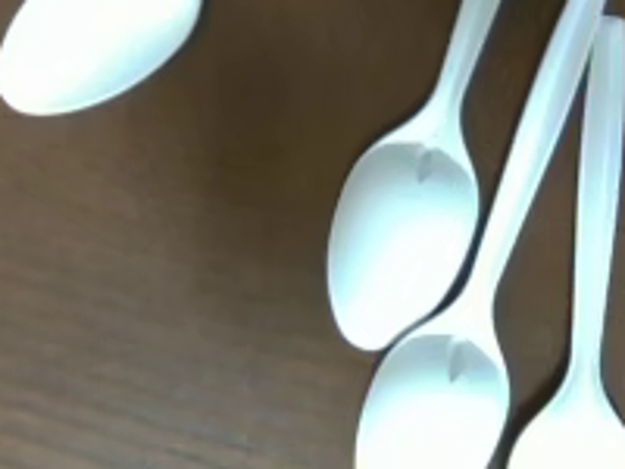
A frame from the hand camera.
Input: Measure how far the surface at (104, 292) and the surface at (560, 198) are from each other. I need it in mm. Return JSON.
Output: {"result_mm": 128}
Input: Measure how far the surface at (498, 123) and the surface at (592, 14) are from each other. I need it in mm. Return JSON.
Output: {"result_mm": 41}
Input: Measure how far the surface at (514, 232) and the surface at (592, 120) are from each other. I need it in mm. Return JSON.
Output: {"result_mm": 39}
